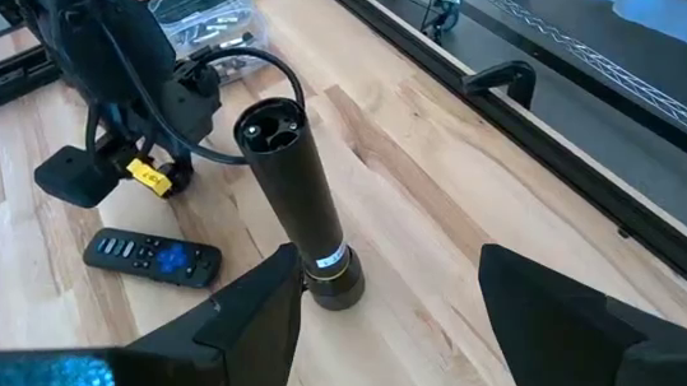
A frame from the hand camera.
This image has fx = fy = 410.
- the point at column 105, row 187 depth from viewpoint: 35 centimetres.
- the point at column 366, row 47 depth (from camera): 54 centimetres.
- lens-to-point at column 334, row 36 distance: 57 centimetres.
- camera-to-point at column 613, row 120 distance: 135 centimetres.
- further back: the point at column 592, row 42 or the point at column 17, row 195: The point at column 592, row 42.
